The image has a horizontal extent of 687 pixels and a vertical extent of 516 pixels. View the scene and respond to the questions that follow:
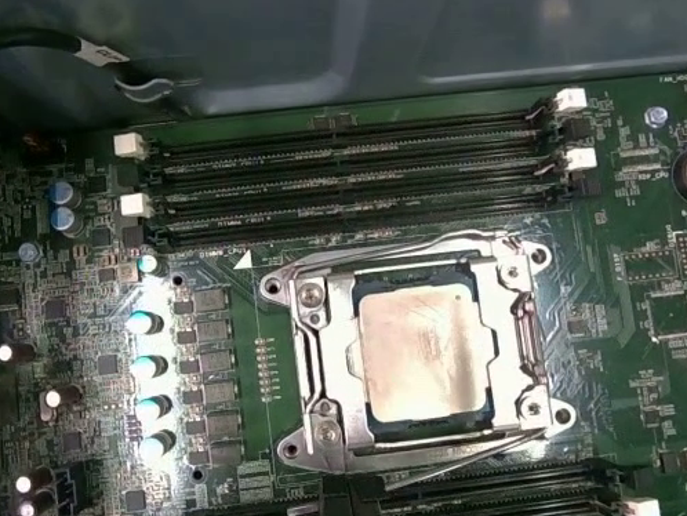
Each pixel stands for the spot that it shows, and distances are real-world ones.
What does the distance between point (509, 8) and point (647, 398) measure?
13.8 cm

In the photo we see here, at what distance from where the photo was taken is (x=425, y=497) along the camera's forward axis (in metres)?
0.181

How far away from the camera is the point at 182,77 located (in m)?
0.176

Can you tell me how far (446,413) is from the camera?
0.591 ft

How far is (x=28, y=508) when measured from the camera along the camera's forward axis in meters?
0.160

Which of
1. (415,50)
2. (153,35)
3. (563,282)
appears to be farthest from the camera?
(563,282)

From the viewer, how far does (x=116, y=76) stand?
6.51 inches

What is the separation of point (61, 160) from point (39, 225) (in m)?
0.024

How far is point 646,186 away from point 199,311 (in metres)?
0.166

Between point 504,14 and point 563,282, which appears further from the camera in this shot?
point 563,282

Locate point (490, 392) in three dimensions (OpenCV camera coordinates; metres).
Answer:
(0.049, 0.045, 0.183)

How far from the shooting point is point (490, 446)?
0.186m

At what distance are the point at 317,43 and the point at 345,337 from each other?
9.2 centimetres

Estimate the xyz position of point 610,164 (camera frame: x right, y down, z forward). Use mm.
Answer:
(97, -34, 206)

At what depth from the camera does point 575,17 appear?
6.67 inches

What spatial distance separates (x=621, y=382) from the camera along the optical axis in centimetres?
19.4

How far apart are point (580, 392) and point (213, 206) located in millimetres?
143

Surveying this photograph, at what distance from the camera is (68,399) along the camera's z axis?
0.559ft

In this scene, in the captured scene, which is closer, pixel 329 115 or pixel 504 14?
pixel 504 14

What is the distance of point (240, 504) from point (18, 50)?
0.493 ft

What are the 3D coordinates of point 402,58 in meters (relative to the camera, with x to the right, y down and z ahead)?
(0.018, -0.063, 0.179)

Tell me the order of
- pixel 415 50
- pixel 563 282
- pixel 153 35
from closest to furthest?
pixel 153 35, pixel 415 50, pixel 563 282

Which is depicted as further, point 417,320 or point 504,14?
point 417,320
